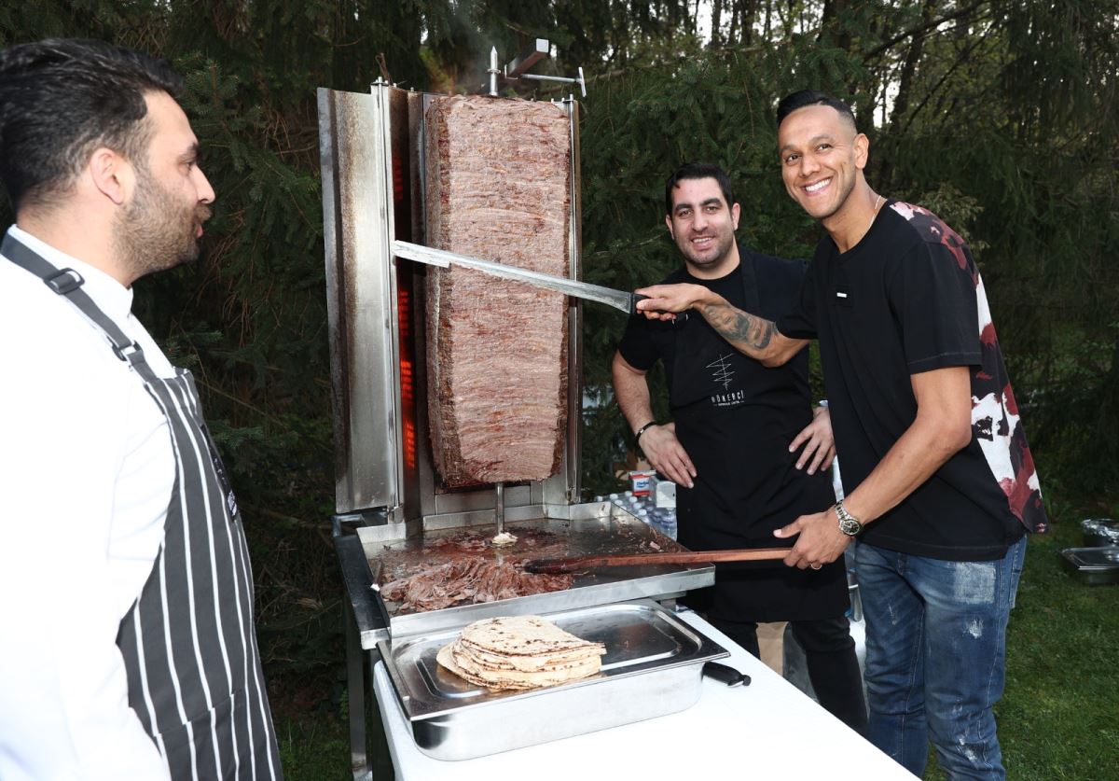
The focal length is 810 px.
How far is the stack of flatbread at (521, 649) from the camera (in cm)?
180.2
